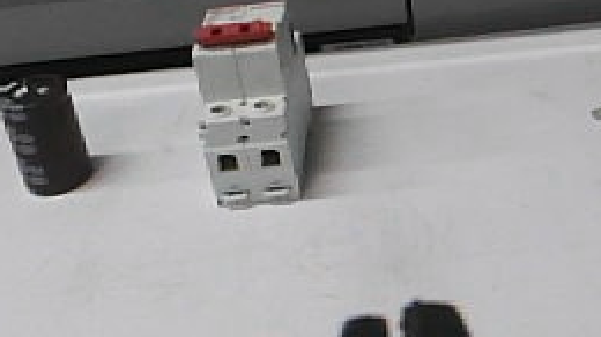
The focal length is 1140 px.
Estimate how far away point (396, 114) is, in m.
0.52
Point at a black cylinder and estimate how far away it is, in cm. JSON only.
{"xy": [38, 109], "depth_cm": 47.4}
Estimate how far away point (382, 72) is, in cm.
55.8
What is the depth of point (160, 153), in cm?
51.5
